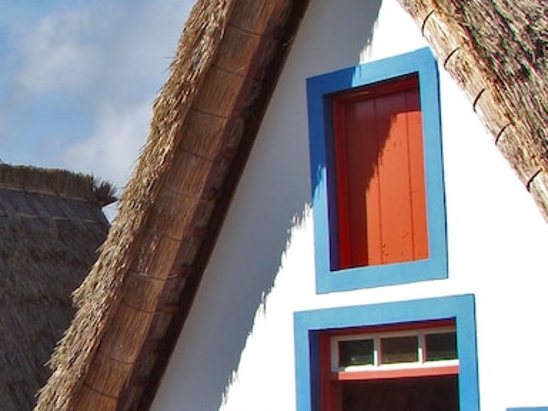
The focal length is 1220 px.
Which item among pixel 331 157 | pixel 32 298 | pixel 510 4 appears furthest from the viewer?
pixel 32 298

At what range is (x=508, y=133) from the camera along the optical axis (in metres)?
6.32

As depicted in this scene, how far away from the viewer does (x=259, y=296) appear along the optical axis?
776cm

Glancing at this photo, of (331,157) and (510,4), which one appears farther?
(331,157)

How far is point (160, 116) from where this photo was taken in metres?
7.61

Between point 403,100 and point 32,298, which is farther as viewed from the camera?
point 32,298

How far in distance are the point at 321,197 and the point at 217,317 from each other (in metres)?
1.10

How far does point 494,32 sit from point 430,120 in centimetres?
86

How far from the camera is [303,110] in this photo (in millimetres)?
7739

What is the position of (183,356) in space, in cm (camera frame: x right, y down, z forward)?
(-60, 100, 806)

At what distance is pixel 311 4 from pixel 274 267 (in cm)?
165

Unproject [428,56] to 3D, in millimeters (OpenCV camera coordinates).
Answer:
(859, -834, 7115)

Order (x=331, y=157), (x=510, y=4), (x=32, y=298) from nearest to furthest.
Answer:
(x=510, y=4), (x=331, y=157), (x=32, y=298)

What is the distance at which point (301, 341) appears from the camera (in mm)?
7469

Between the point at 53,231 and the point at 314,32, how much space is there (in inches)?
240

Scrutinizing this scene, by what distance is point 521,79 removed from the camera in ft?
20.4

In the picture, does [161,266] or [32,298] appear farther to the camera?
[32,298]

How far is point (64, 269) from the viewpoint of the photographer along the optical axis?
42.0ft

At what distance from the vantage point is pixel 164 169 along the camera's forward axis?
757 cm

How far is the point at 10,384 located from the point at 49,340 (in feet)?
2.70

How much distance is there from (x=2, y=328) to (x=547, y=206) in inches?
271

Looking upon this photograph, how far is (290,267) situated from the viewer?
7.62 m

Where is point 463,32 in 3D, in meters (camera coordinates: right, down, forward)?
(0.94, -0.87, 6.43)
